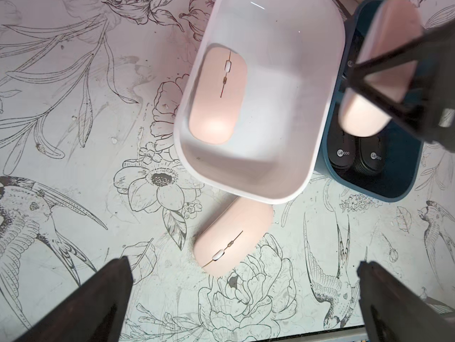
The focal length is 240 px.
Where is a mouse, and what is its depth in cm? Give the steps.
Pixel: (221, 81)
Edges: (207, 143), (230, 49)
Apparent span = sqrt((230 - 207)**2 + (143 - 49)**2) = 97 px
Actual span ~ 11.1 cm
Distance from the camera = focal length * actual span / apparent span = 240 * 11.1 / 97 = 27.5 cm
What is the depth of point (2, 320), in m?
0.231
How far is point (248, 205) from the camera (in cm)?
30.0
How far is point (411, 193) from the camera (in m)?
0.420
